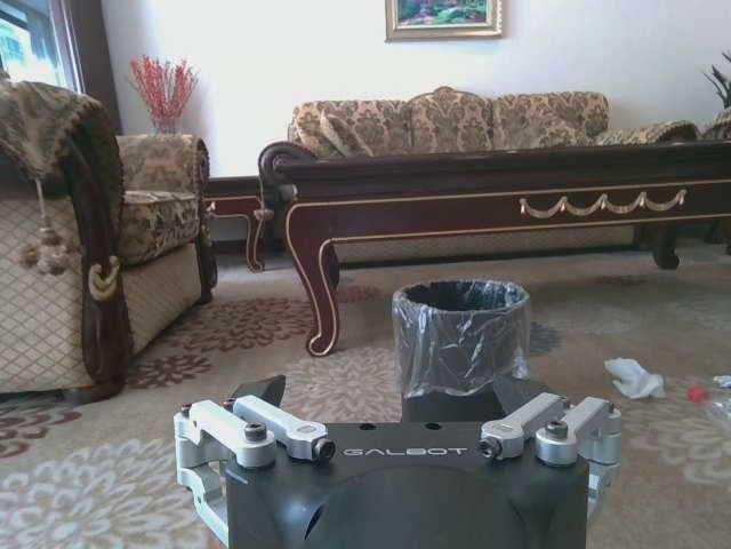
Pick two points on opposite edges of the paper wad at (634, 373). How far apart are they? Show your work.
Physical size ≈ 8.4 cm
Opposite edges: (634, 359), (634, 399)
Size in pixels = 399 - 359 = 40 px
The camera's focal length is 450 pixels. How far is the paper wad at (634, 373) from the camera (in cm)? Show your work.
Depth = focal length × physical size / size in pixels = 450 × 8.4 / 40 = 94.5 cm
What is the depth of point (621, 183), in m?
1.175
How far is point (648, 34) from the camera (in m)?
3.071
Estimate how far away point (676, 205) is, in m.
1.202
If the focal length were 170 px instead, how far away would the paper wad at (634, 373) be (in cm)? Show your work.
Depth = focal length × physical size / size in pixels = 170 × 8.4 / 40 = 35.7 cm
